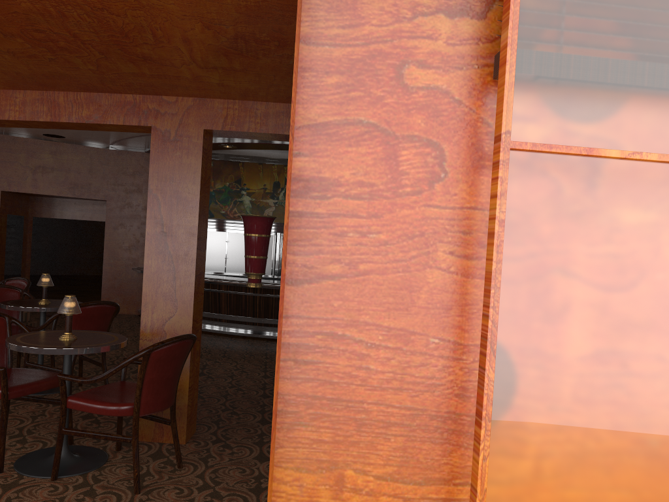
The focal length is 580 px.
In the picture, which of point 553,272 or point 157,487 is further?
point 157,487

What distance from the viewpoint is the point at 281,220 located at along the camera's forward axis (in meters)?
13.3

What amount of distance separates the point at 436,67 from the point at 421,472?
92cm

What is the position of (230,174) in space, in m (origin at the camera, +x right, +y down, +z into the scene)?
(-2.36, -1.92, 13.11)

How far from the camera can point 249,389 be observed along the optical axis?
530 cm

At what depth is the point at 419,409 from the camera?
1323mm

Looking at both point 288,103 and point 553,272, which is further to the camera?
point 288,103

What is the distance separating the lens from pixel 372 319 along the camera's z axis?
1.31 meters

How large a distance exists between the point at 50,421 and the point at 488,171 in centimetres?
384

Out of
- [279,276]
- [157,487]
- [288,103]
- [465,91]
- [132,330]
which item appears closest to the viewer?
[465,91]

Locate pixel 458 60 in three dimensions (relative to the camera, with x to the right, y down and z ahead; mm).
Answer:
(281, -448, 1309)

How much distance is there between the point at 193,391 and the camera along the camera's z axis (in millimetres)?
3913

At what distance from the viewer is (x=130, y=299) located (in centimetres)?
1267

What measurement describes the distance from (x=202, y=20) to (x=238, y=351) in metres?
7.29

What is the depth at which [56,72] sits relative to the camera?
335 centimetres

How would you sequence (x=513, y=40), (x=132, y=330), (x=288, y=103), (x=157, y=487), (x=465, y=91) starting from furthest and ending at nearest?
(x=132, y=330)
(x=288, y=103)
(x=157, y=487)
(x=465, y=91)
(x=513, y=40)

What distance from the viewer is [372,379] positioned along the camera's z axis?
1315mm

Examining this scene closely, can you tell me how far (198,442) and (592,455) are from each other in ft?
10.1

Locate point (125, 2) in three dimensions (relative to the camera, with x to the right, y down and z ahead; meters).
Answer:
(-0.82, -1.00, 2.27)

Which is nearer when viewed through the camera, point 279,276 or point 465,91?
point 465,91

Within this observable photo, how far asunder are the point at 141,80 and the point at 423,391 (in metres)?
2.82

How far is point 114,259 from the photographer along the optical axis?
12.6 m

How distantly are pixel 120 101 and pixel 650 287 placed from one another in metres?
3.43
